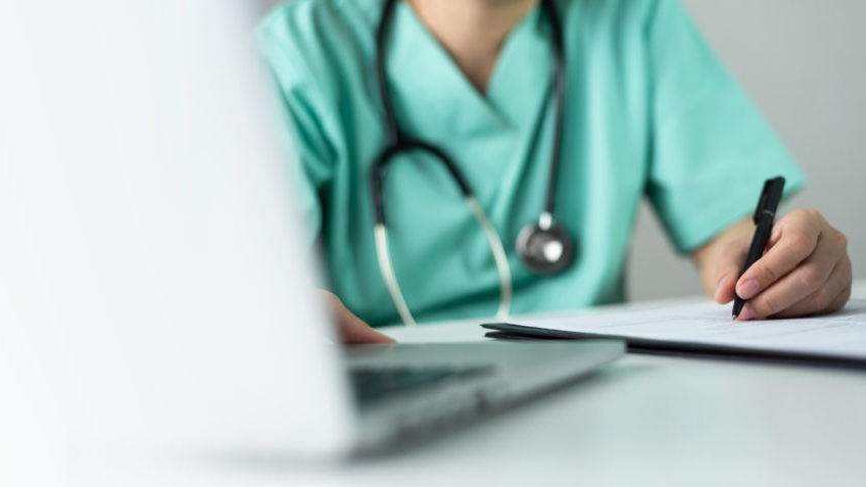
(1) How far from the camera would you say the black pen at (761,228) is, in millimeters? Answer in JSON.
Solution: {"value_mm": 860}
